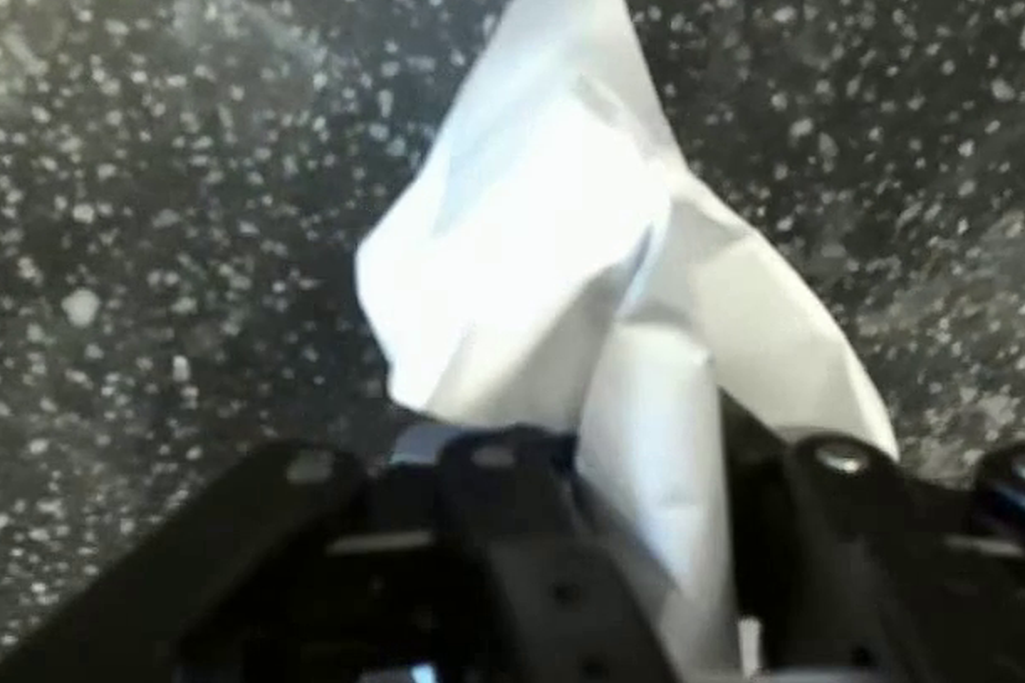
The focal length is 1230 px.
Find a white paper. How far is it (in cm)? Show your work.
Pixel: (579, 301)
Endpoints: (397, 398), (754, 229)
Size in the image = √((754 - 397)² + (398 - 229)²) = 395 px
Real size ≈ 4.8 cm
Distance = focal length × real size / size in the image = 1230 × 4.8 / 395 = 14.9 cm
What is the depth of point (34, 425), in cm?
17.3
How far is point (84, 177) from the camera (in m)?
0.156
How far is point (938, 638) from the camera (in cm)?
9.3
